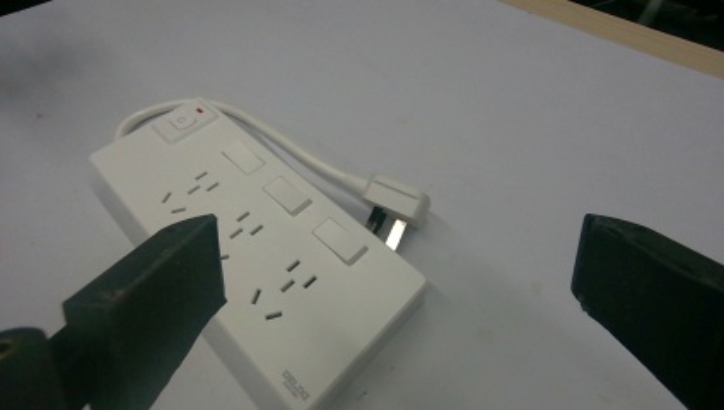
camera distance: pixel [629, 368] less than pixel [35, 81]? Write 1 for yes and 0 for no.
1
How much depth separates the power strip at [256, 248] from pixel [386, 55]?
147 mm farther.
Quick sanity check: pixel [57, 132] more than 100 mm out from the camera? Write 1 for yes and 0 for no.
1
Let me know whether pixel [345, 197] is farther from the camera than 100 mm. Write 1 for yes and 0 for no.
1
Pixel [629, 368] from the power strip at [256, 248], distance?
Close to 195 mm.
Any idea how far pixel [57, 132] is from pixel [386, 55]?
Close to 275 mm.
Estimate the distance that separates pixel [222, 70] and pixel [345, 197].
It comes to 182 mm.
